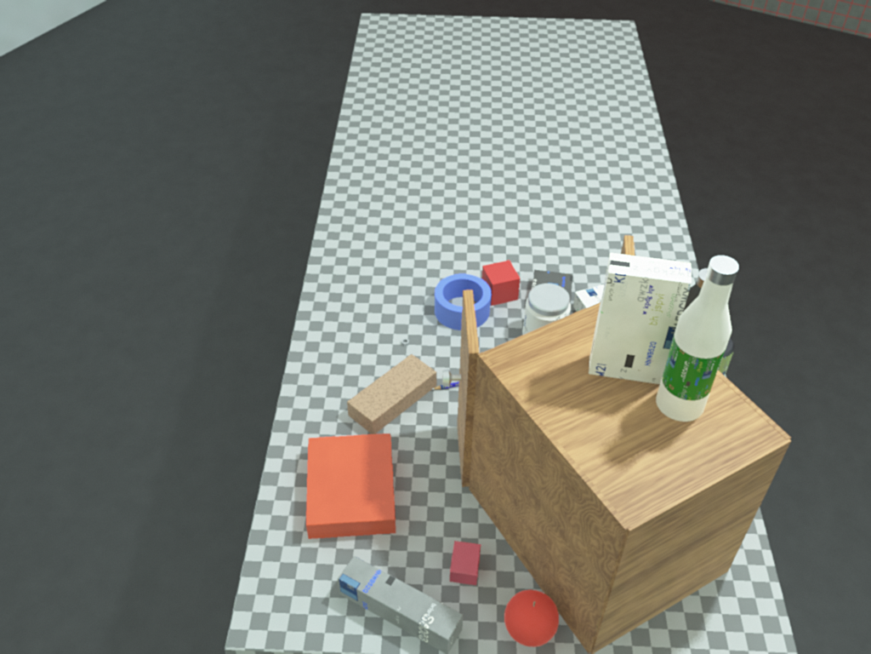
Question: Let me know the depth of the box at <350, 486>.
Answer: 1.35 metres

Question: How far is the block at <502, 282> from me, looking through this camera?
Answer: 1.65 metres

Question: Tell me how far into the scene the spot at <267, 421> sits, measured from the camera.
Answer: 2.35 metres

Question: How far from the block at <502, 282> is the box at <350, 486>?
Answer: 0.52 metres

Question: What's the depth of the spot at <515, 293> in this frame?
Answer: 1.69 metres

Question: In terms of distance to the camera, which is greater: the spot at <132, 25> or the spot at <560, 69>?
Answer: The spot at <132, 25>

